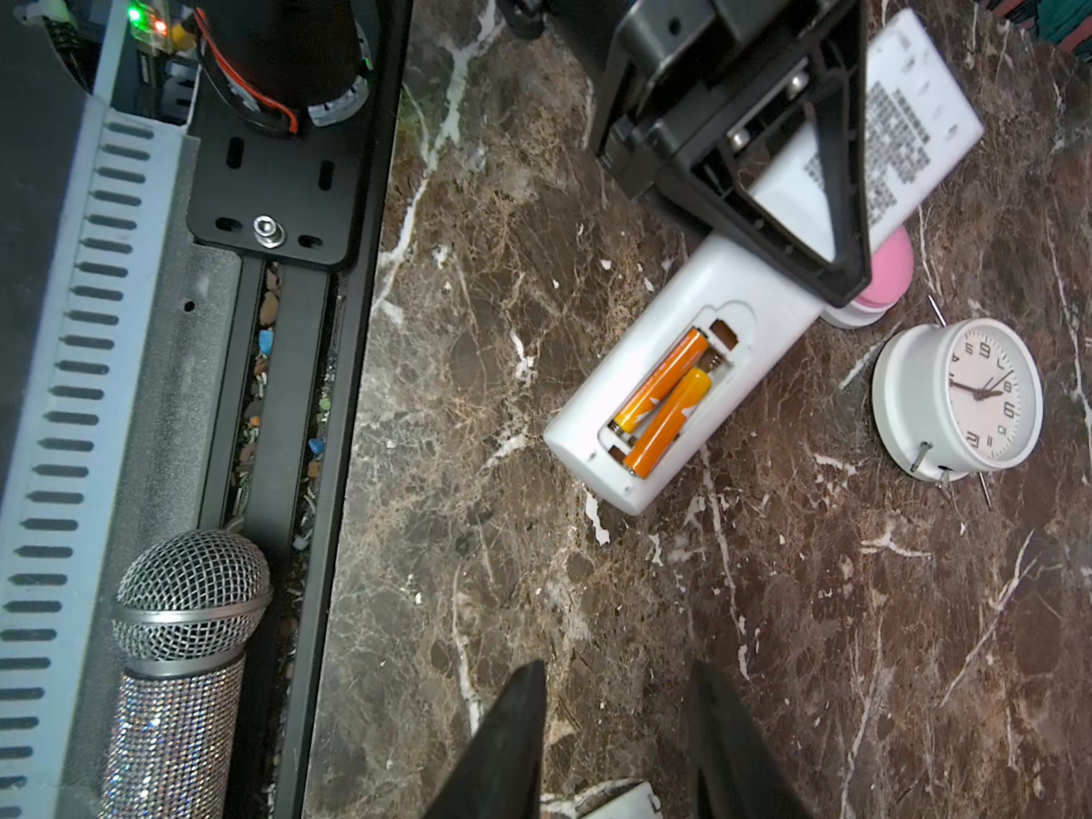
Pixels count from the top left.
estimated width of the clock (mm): 123
